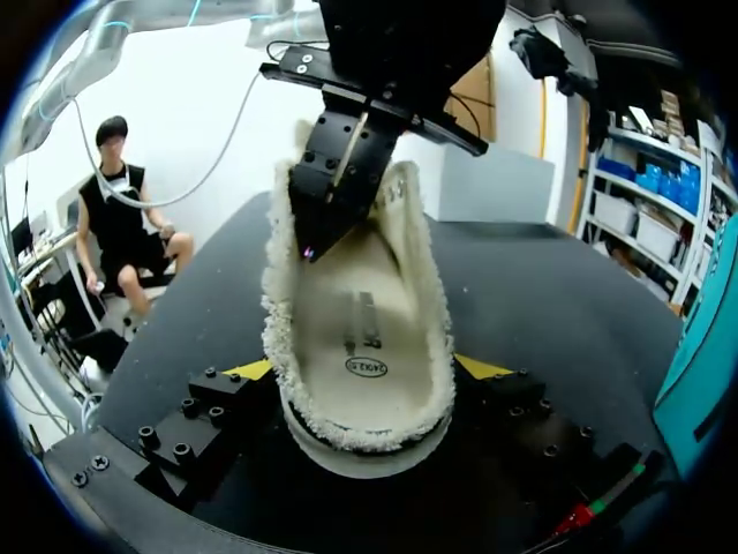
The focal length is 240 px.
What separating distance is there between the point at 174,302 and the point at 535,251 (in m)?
0.440

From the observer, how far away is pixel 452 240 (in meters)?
0.308

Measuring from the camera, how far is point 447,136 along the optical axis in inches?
4.61

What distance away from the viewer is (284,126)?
121.3 cm

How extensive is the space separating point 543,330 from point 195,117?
1.856 m

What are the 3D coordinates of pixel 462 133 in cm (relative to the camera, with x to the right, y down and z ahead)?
(5.3, -7.9, 11.3)

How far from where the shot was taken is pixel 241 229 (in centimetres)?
34.3

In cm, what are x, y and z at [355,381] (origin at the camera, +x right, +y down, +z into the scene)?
(-0.5, 4.1, 8.7)

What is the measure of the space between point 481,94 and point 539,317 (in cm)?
173.4

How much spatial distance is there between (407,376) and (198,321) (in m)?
0.161

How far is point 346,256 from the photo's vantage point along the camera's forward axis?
147mm

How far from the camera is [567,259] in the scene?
0.278 m

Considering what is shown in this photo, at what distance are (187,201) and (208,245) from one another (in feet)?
4.918

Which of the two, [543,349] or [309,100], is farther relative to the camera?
[309,100]

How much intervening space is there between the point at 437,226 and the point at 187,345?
13.59 inches

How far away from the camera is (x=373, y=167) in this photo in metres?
0.118

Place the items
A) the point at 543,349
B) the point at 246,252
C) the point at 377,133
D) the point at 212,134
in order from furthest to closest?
1. the point at 212,134
2. the point at 246,252
3. the point at 543,349
4. the point at 377,133

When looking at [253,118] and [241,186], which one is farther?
[241,186]

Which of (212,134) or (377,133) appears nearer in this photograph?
(377,133)

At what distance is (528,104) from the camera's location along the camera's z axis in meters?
1.251

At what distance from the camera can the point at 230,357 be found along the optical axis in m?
0.129

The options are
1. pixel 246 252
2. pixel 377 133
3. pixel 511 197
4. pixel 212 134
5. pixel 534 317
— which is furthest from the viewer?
pixel 212 134

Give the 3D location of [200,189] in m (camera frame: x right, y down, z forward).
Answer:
(-1.125, -0.563, 1.275)
